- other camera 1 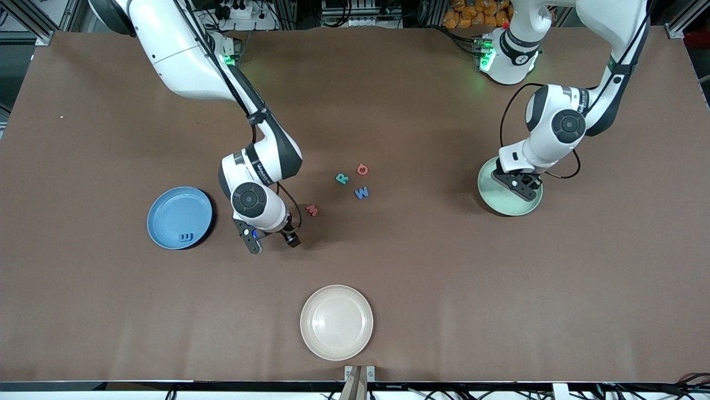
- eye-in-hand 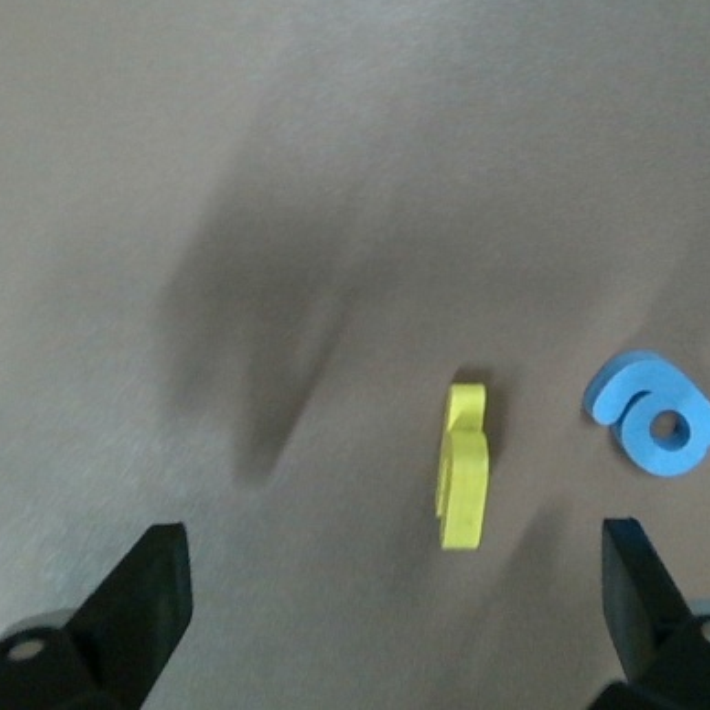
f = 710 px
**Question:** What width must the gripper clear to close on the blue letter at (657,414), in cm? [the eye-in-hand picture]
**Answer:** 2.4 centimetres

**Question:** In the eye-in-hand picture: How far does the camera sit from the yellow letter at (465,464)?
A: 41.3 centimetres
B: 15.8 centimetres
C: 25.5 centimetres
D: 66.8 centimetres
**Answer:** B: 15.8 centimetres

